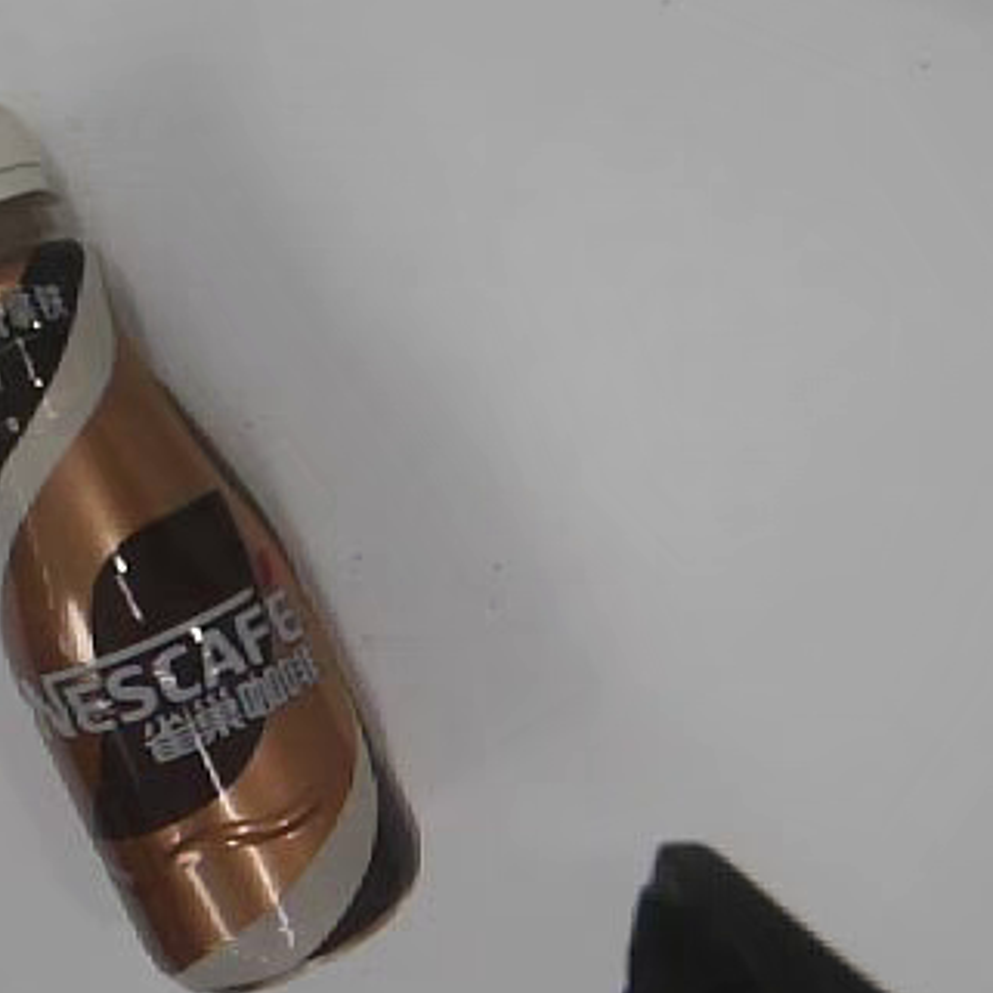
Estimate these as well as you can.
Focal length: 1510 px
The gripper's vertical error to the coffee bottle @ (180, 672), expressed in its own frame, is 51 millimetres down.
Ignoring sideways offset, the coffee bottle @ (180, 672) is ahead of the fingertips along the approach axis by 132 millimetres.
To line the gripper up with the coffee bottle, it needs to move 15 millimetres to the left.
